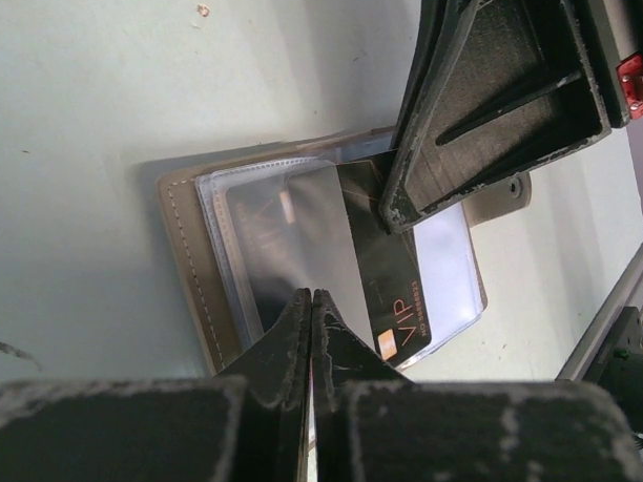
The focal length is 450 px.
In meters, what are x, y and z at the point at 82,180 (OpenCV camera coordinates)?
(-0.063, -0.016, 0.118)

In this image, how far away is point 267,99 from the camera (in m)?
0.164

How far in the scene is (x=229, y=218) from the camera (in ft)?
0.445

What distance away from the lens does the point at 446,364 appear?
225 millimetres

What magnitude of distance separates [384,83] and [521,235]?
0.502 feet

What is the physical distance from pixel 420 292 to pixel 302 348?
4.20 inches

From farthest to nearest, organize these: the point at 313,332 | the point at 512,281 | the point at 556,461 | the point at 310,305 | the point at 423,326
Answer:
the point at 512,281, the point at 423,326, the point at 310,305, the point at 313,332, the point at 556,461

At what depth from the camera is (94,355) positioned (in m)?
0.116

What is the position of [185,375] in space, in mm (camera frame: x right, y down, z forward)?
(-40, 40, 132)

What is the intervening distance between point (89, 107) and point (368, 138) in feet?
0.352

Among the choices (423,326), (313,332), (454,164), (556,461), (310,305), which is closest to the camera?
(556,461)

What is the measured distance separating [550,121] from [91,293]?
158 millimetres

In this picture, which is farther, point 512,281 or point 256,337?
point 512,281

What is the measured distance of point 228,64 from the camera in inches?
6.06

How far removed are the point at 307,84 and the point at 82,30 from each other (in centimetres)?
8.2

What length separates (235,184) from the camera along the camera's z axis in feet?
0.450

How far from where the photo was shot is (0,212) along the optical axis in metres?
0.105

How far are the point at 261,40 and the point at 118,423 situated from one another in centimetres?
15.9

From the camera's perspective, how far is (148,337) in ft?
0.414

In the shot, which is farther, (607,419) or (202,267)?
(202,267)

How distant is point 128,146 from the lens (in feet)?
0.418

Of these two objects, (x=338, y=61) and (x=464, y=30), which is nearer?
(x=464, y=30)

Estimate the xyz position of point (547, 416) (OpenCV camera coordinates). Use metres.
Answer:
(0.016, 0.012, 0.032)
